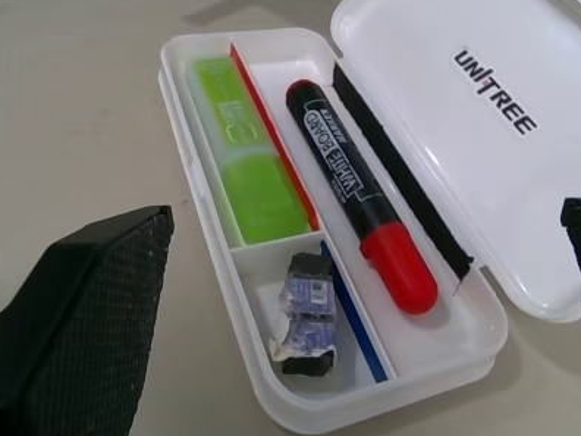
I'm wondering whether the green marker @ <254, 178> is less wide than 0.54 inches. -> no
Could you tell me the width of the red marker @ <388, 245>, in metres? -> about 0.018 metres
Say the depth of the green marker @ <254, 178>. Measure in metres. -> about 0.243 metres
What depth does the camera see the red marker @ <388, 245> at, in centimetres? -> about 22.7 centimetres
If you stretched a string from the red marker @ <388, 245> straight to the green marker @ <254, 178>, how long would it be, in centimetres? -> about 6.3 centimetres
